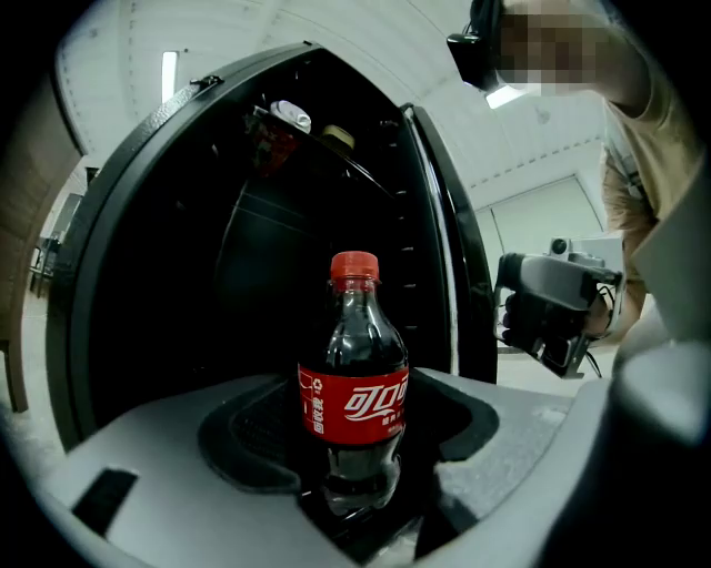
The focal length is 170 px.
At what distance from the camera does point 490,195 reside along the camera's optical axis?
2.47 meters

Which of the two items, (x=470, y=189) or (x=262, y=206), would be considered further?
(x=470, y=189)

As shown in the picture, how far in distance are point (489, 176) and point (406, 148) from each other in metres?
3.55

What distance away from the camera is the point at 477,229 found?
0.24 metres

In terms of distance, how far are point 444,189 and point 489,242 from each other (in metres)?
3.39

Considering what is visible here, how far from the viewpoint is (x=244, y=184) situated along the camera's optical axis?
1.120 ft

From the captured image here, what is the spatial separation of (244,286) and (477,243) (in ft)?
1.49

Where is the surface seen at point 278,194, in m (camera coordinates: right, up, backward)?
(-0.206, 0.245, -0.392)

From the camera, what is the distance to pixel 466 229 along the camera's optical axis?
241mm

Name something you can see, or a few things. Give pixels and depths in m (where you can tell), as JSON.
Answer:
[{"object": "soda bottle", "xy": [352, 388]}, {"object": "open black fridge", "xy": [267, 256], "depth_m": 0.364}, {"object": "can", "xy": [291, 117]}]

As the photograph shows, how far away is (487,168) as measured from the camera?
216.2cm

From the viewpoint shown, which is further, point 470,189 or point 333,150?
point 470,189

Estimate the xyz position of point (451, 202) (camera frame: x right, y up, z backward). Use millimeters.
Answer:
(171, 150, -257)

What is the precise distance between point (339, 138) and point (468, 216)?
41.9cm

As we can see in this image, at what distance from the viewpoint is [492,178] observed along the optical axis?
2.33m

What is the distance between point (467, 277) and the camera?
0.745 ft

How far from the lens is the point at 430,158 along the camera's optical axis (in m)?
0.30

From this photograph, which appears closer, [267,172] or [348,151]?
[267,172]
